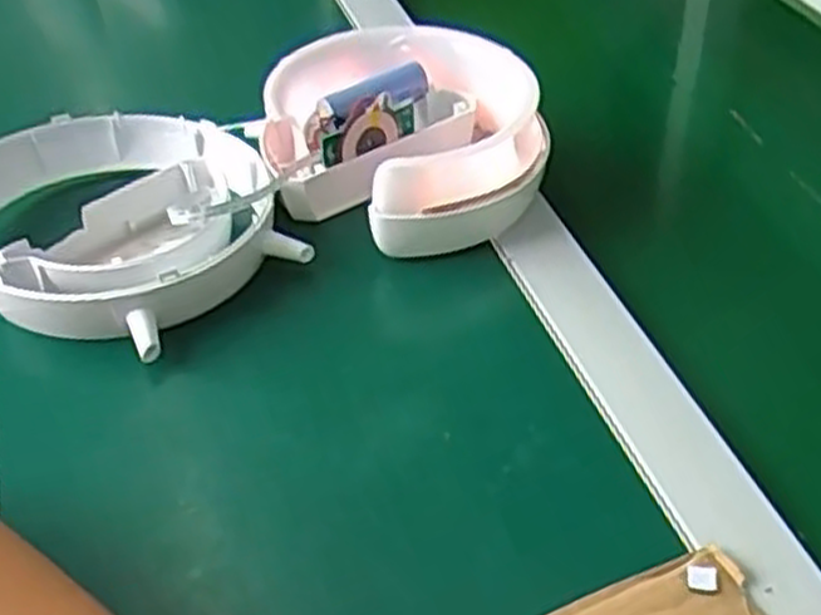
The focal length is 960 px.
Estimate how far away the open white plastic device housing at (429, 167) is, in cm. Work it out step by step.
Edges: (265, 137), (550, 137)
Physical size ≈ 15.1 cm
Size in pixels = 550 − 265 = 285 px
Distance from the camera = focal length × physical size ÷ size in pixels = 960 × 15.1 ÷ 285 = 50.9 cm
